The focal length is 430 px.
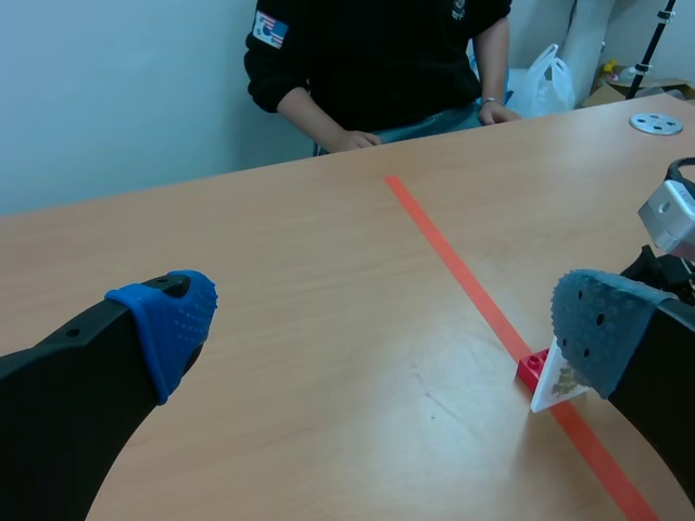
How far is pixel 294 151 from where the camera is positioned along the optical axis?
1203mm

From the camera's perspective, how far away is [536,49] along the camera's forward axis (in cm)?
270.7

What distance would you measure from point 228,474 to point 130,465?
79 millimetres

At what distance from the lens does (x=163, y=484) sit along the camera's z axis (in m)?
0.317

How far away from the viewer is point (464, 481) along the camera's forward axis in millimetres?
309

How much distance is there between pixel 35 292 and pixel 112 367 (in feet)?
1.665

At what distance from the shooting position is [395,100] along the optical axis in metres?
0.972

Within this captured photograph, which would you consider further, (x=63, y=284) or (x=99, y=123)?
(x=99, y=123)

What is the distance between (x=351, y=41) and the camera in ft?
2.842

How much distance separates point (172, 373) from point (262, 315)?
34.5cm

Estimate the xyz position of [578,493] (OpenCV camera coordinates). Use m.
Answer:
(0.161, 0.159, 0.299)

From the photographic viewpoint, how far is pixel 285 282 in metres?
0.468

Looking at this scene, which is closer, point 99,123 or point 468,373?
point 468,373

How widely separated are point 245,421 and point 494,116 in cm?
93.3

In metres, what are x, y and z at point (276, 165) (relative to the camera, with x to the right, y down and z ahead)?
(-0.117, -0.162, 0.661)

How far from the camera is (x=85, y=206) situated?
60.3 centimetres

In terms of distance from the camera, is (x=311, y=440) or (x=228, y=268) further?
(x=228, y=268)

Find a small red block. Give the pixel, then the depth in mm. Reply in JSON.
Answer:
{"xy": [532, 370], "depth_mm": 353}
